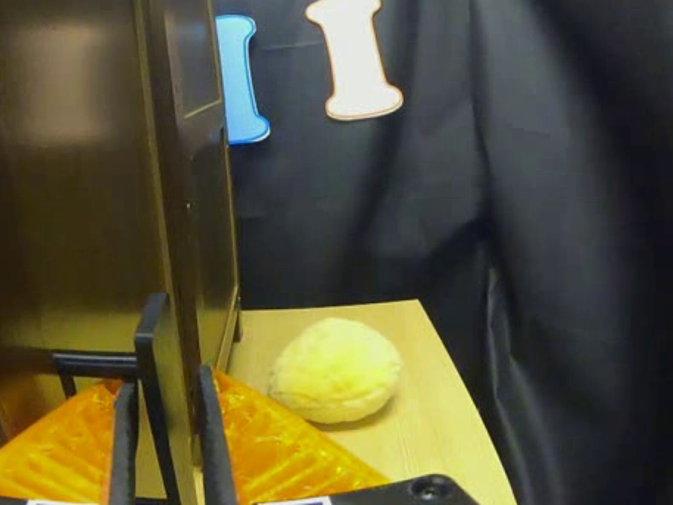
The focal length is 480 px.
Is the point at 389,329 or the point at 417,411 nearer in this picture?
the point at 417,411

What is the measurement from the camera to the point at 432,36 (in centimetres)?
94.1

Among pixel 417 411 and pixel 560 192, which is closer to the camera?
pixel 417 411

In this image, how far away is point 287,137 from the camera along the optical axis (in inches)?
37.68

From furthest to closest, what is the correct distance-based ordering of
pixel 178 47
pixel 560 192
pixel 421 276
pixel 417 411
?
pixel 421 276 > pixel 560 192 > pixel 417 411 > pixel 178 47

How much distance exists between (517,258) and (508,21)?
0.522 metres

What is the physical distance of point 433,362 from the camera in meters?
0.716

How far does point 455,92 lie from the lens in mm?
973

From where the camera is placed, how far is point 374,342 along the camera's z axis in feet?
1.960

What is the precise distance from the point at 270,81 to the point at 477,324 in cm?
75.4

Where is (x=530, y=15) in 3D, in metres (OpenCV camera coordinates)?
(0.428, -0.472, 0.769)

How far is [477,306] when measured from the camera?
104.9 centimetres

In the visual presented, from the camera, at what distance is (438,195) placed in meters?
1.034

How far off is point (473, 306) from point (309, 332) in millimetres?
554

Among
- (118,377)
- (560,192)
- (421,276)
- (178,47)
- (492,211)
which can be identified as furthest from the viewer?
(421,276)

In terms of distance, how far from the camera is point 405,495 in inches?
3.12

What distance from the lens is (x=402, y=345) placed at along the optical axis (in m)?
0.772

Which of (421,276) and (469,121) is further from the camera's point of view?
(421,276)

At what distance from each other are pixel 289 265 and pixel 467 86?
1.963 ft

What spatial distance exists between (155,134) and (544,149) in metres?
0.759

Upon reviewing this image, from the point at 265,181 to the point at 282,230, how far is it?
0.126 metres

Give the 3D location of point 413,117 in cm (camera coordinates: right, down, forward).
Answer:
(18.0, -31.8, 98.9)

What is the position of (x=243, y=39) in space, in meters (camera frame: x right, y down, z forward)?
(-0.162, -0.477, 0.838)
